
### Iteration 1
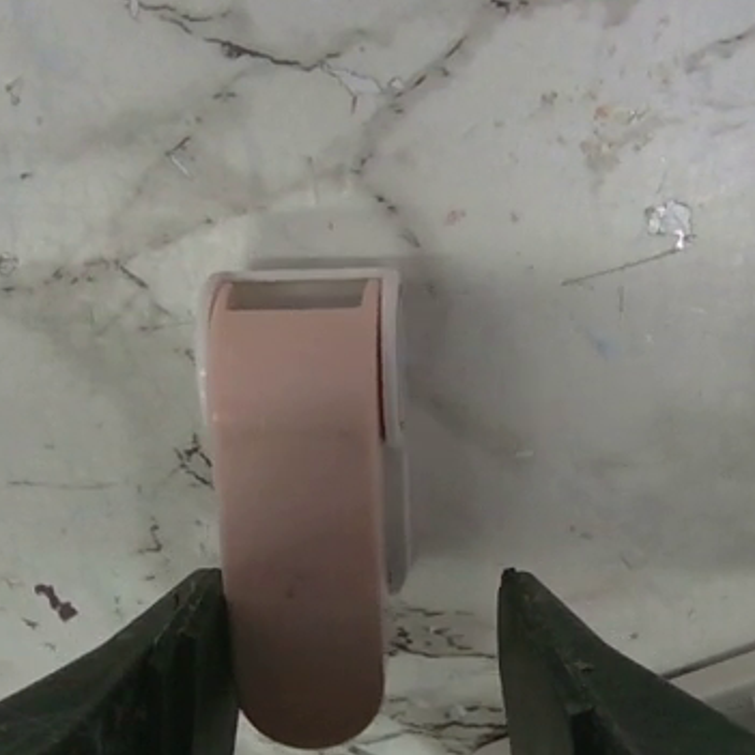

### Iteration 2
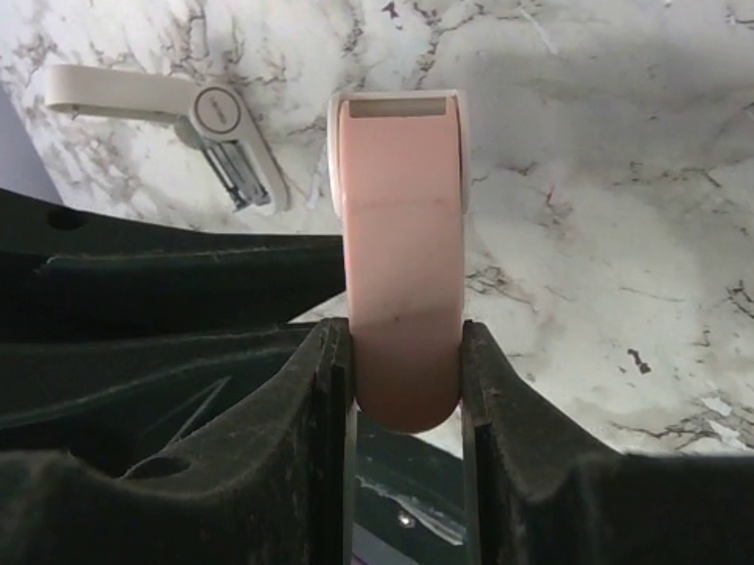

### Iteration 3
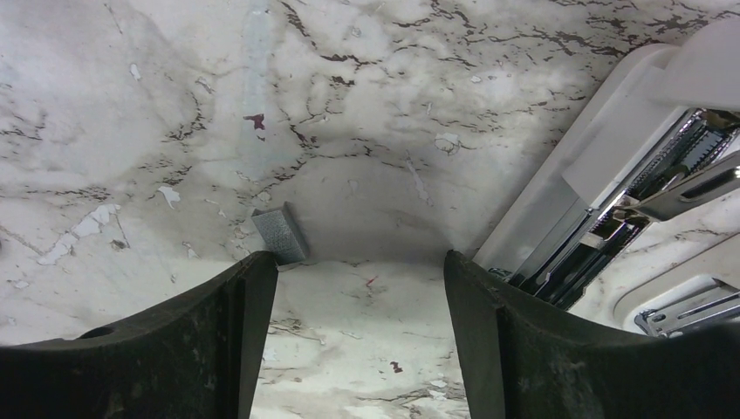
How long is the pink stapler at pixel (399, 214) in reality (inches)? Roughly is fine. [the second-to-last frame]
3
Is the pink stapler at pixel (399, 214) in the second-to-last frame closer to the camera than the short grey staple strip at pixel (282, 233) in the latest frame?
Yes
